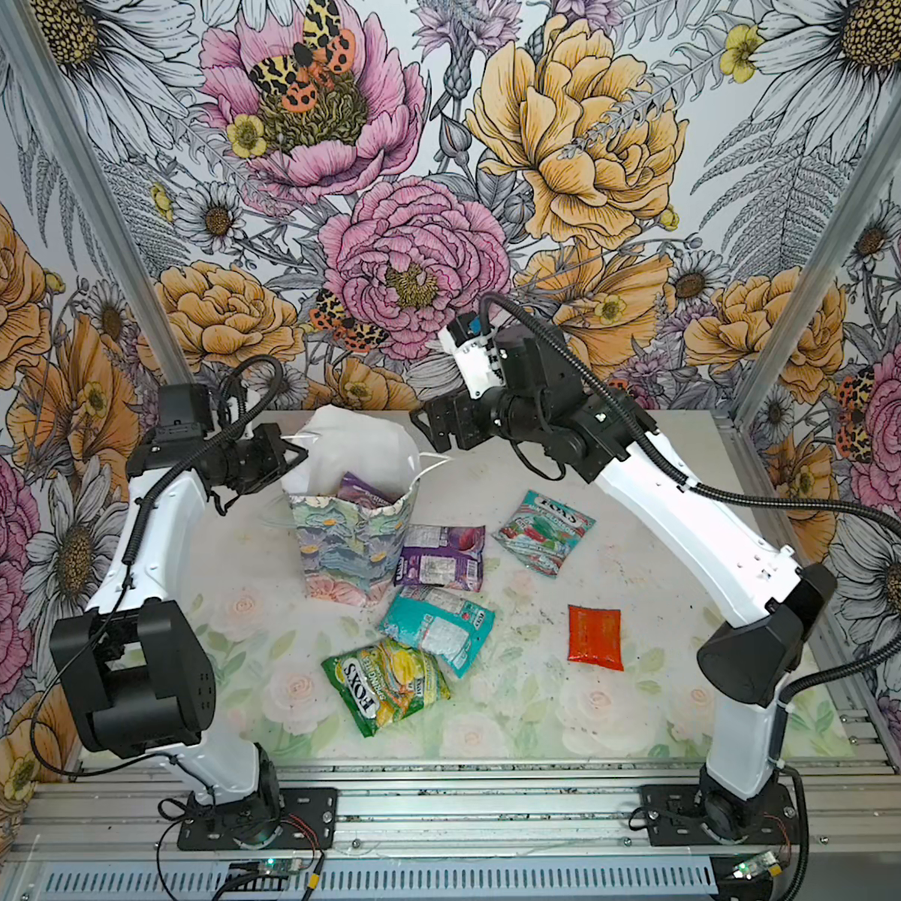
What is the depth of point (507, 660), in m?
0.90
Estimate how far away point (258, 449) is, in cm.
75.9
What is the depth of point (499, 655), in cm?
90.2
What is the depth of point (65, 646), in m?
0.43
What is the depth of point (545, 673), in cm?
88.6
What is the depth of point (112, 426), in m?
0.96
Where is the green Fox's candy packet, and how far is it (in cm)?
(390, 675), 84.5 cm
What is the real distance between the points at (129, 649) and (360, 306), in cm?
75.1
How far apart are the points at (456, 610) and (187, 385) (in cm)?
51.9
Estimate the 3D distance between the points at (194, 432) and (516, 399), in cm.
37.5
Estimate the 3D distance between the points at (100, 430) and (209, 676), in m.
0.61
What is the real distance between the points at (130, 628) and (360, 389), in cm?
82.3
